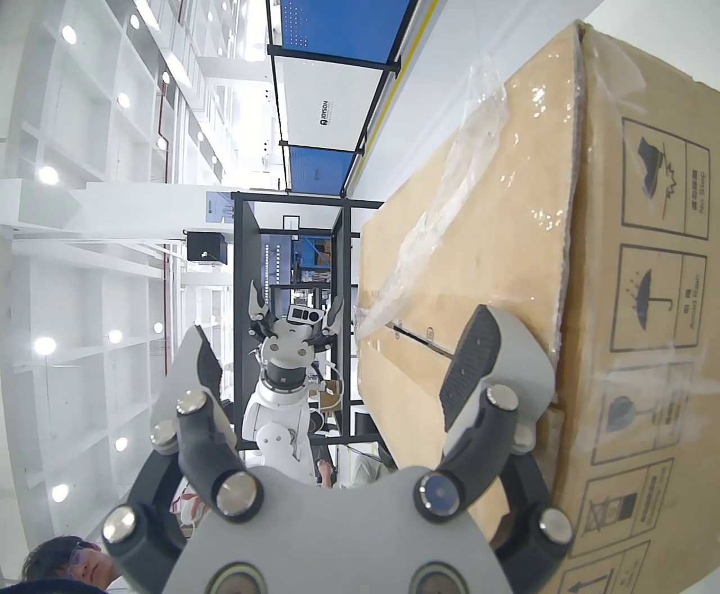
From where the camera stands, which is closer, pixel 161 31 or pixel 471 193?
pixel 471 193

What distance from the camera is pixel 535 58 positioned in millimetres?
87

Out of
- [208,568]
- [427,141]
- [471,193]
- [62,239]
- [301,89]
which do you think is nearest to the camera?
[208,568]

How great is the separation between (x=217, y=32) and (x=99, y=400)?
619.7 centimetres

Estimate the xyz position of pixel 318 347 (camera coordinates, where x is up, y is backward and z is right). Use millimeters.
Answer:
(-70, -373, -52)

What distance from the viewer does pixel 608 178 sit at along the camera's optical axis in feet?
0.244

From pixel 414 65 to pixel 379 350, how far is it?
208.0 cm

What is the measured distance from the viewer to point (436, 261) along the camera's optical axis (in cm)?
15.8

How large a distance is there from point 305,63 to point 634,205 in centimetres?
246.9

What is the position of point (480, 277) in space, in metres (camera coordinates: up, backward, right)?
(0.009, -0.118, 0.054)

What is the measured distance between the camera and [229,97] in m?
4.688

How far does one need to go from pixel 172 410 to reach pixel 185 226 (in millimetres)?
4013

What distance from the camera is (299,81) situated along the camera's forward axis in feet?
6.521

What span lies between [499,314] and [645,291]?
4.5cm

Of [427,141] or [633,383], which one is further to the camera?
[427,141]

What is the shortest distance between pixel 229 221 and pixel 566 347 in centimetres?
399.7

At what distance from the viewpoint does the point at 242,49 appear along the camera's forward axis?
4.542m

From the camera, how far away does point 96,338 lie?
10.693ft

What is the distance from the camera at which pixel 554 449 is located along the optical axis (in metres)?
0.085

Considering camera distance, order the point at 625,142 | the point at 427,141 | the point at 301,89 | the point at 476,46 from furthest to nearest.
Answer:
1. the point at 301,89
2. the point at 427,141
3. the point at 476,46
4. the point at 625,142

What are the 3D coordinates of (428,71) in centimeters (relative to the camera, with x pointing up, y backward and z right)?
(130.3, -148.0, 41.4)

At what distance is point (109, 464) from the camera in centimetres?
321.0

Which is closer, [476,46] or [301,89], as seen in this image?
[476,46]
